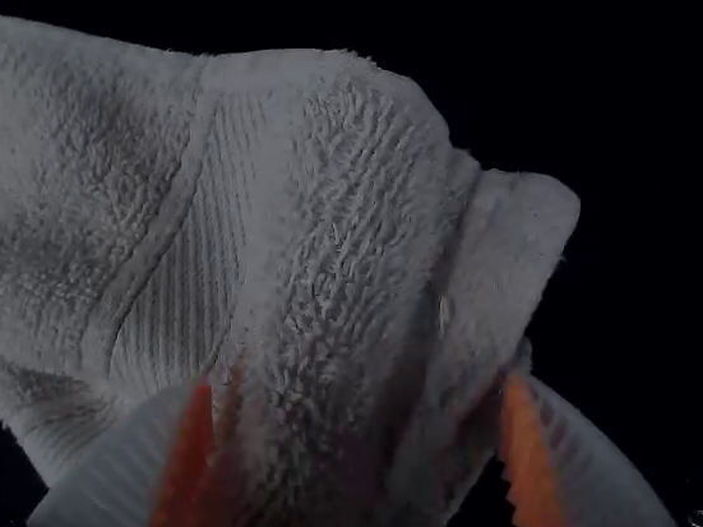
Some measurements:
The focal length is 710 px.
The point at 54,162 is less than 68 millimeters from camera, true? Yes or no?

no

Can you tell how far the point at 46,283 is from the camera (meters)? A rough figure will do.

In this image, the depth of the point at 46,283 is roughly 0.14 meters.

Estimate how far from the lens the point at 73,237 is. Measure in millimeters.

The camera sees the point at 73,237 at a depth of 142 millimeters.

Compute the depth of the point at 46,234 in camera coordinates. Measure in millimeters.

Relative to the camera, the point at 46,234 sits at a depth of 142 millimeters.

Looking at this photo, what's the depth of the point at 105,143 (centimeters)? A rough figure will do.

The point at 105,143 is at a depth of 14 centimeters.

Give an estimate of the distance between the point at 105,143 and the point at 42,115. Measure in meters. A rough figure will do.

Measured in 3D, the distance from the point at 105,143 to the point at 42,115 is 0.02 meters.

